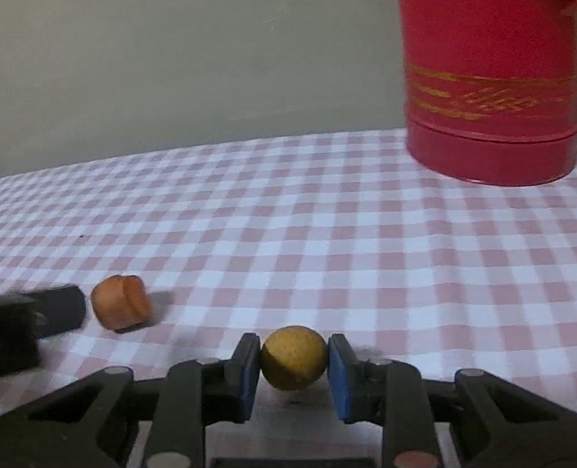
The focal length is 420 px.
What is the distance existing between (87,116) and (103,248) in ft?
0.91

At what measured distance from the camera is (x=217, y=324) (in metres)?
0.21

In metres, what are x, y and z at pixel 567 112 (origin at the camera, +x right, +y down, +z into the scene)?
(0.198, -0.088, 0.244)

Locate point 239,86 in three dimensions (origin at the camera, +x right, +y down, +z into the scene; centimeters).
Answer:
(-5.2, -15.6, 42.5)

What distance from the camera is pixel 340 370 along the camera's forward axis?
0.11 metres

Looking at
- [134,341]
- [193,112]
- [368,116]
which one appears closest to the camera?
[134,341]

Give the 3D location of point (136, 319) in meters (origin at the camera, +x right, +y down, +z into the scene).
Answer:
(-0.078, 0.044, 0.203)

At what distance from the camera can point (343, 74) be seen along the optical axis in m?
0.40

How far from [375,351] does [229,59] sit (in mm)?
346

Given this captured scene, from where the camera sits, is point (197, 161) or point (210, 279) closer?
point (210, 279)

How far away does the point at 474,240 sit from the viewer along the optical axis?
22.6 cm

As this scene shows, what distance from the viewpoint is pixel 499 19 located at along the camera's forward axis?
8.44 inches

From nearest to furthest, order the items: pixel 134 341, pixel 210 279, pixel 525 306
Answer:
1. pixel 525 306
2. pixel 134 341
3. pixel 210 279

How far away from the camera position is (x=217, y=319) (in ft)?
0.69

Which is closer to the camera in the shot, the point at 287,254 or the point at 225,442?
the point at 225,442

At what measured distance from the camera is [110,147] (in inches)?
19.69

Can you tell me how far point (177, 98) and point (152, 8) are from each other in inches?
4.32

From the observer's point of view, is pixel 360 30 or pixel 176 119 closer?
pixel 360 30

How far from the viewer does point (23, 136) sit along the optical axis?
1.697ft

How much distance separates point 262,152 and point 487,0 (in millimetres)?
236

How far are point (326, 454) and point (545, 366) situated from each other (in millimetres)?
98

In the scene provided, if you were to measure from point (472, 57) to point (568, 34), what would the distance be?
0.248 ft

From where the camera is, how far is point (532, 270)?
0.20 m
